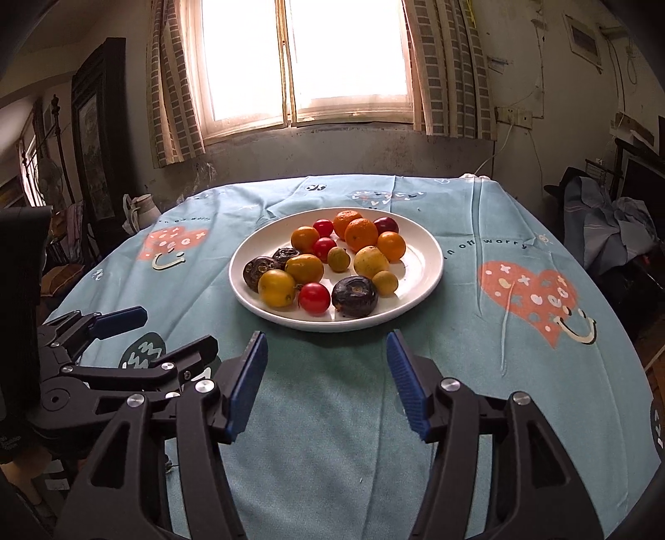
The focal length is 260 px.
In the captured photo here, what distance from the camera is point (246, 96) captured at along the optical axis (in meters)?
0.986

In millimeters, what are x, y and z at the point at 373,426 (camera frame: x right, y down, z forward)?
(31, 110, 156)

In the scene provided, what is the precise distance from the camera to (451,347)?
0.198 meters

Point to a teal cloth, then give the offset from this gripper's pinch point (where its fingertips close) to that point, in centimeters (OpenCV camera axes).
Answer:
(498, 374), offset (13.8, 4.8, 3.4)

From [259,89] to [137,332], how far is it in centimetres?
117.1

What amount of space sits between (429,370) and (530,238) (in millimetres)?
381

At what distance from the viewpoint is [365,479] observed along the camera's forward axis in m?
0.123

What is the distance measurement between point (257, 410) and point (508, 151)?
1269 mm

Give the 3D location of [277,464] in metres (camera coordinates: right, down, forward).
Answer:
(-0.036, 0.134, 0.137)

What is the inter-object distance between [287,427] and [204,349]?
3.31 inches

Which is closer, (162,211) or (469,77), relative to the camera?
(469,77)

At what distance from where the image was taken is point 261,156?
1.110 meters

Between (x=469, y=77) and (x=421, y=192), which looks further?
(x=469, y=77)

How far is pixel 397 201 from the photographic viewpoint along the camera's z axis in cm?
44.0

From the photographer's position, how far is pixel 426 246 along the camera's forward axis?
1.008 feet

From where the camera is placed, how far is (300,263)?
273 millimetres

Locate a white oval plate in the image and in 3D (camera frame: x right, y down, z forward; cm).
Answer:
[420, 273], at (10.4, 0.3, 28.0)

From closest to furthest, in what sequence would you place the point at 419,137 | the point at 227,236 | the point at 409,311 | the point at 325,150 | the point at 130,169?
the point at 409,311
the point at 227,236
the point at 419,137
the point at 325,150
the point at 130,169

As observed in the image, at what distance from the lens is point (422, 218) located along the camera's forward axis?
38.7cm
